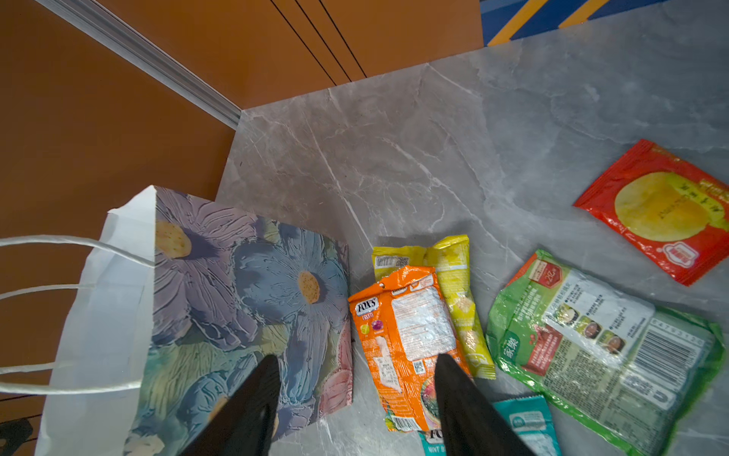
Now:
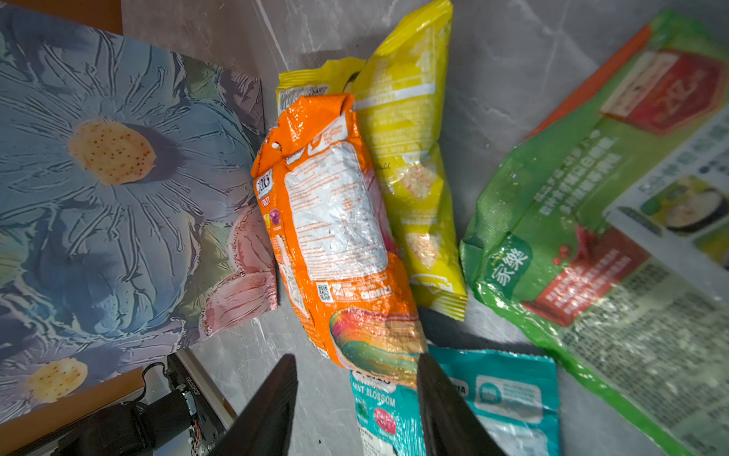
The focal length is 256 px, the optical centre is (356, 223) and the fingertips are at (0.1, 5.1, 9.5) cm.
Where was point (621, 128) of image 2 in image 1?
[537, 285]
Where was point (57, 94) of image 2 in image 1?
[292, 259]
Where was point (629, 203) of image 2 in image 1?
[549, 313]
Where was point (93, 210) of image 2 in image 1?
[305, 317]
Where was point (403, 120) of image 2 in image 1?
[455, 278]
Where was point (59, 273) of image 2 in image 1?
[293, 351]
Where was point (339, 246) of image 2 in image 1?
[430, 336]
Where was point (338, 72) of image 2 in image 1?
[413, 251]
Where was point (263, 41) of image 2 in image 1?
[351, 225]
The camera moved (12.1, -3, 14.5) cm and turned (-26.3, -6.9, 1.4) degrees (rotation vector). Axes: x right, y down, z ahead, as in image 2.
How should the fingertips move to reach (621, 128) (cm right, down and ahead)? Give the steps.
In image 1: (537, 285)
Lens distortion: small, but non-square pixels can throw off triangulation
Estimated depth ≈ 9.7 cm
Right of the camera ≈ 10.1 cm
Down from the camera ≈ -3.3 cm
From the fingertips = (right, down, depth) − fingertips = (10.1, -3.3, 9.7) − (0.1, 5.1, 9.5) = (10.0, -8.4, 0.2) cm
Between the fingers? no
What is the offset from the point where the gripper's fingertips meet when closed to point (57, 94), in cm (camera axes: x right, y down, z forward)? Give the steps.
In image 1: (292, 259)
Lens distortion: small
With the camera's turn undone = (292, 259) rotated by (26.3, 6.9, -1.4) degrees = (322, 140)
Disparity in x = 322 − 57 = 265 px
Pixels from centre = 322 − 356 = -34 px
Depth = (focal length × move right − pixels from centre × move ahead) / disparity = (256 × 12.1 − (-34) × 14.5) / 265 = (3097.6 − (-493)) / 265 = 3590.6 / 265 = 13.5 cm
Right of the camera ≈ -15.9 cm
Down from the camera ≈ -6.3 cm
From the fingertips = (right, down, depth) − fingertips = (-15.9, -6.3, 13.5) − (0.1, 5.1, 9.5) = (-16.0, -11.4, 4.0) cm
Between the fingers? no
